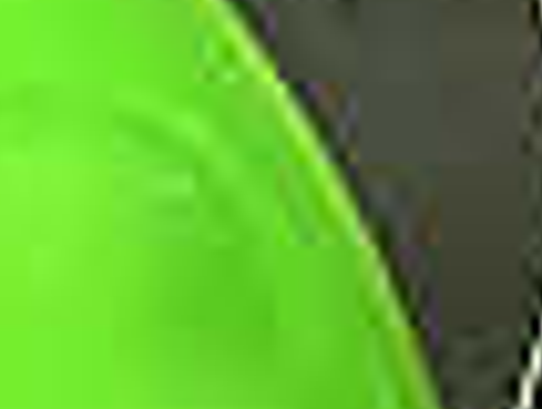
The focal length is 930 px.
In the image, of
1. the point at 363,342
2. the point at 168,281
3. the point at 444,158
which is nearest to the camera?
the point at 363,342

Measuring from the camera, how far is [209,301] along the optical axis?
0.511 feet

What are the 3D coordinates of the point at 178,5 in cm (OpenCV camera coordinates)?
(-1.2, -2.7, 12.4)

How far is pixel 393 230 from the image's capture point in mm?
464

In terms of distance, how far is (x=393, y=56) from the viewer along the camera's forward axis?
47.6cm

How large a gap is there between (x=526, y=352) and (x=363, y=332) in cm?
33.8

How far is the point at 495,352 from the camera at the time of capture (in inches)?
17.34

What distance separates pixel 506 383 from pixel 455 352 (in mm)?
27

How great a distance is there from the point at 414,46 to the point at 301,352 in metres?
0.353

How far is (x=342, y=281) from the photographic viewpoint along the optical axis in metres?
0.122

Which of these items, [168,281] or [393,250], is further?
[393,250]

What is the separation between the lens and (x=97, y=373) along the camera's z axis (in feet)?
0.546

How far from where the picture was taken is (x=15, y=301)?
170 mm

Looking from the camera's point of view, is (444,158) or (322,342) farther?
(444,158)

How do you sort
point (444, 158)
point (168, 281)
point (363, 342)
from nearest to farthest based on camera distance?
point (363, 342) → point (168, 281) → point (444, 158)

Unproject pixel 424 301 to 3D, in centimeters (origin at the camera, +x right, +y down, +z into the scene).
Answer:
(7.4, 4.7, 45.4)

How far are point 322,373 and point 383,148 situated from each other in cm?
33.8

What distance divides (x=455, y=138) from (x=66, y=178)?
32.2cm

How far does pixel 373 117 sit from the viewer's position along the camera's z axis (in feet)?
1.557

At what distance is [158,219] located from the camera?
6.30 inches

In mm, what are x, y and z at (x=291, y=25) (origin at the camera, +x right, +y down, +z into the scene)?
(11, -97, 497)

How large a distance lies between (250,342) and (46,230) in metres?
0.044
